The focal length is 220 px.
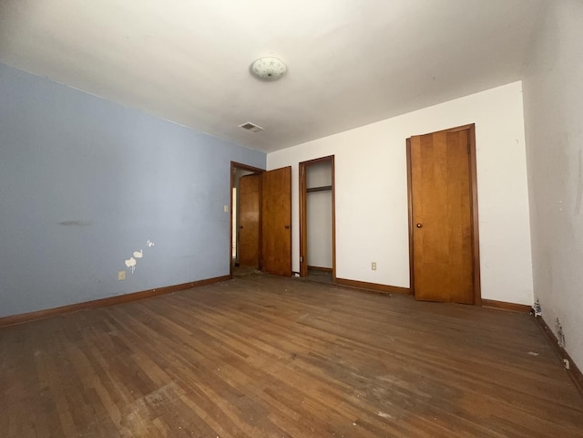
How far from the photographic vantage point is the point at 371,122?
11.1 ft

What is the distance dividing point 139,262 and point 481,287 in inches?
167

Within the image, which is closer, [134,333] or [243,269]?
[134,333]

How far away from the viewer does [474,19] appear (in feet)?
5.49

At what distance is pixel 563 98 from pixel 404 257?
2104 mm

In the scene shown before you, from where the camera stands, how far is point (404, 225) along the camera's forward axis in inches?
120

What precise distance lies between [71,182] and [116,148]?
24.9 inches

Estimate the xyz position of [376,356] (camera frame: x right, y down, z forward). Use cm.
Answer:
(60, 97, 156)

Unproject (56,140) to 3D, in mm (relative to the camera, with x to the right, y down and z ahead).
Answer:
(-2528, -849, 2375)

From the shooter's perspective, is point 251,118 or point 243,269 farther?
point 243,269

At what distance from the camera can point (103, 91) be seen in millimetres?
2568

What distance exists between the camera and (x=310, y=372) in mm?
1377

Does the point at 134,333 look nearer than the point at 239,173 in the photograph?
Yes

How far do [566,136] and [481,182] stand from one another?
4.20 feet

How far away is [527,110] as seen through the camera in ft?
7.27

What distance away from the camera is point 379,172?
3.31 m

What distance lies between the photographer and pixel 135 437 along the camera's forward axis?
95cm

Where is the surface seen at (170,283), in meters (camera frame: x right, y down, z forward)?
(-1.77, 0.94, 3.24)

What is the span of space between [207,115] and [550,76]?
3461 mm

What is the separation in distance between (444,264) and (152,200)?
393 centimetres

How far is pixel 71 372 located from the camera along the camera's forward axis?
1408 millimetres

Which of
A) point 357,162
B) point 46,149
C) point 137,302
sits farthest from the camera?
point 357,162

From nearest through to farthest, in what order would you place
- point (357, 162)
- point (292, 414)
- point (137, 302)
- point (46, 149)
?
point (292, 414) < point (46, 149) < point (137, 302) < point (357, 162)
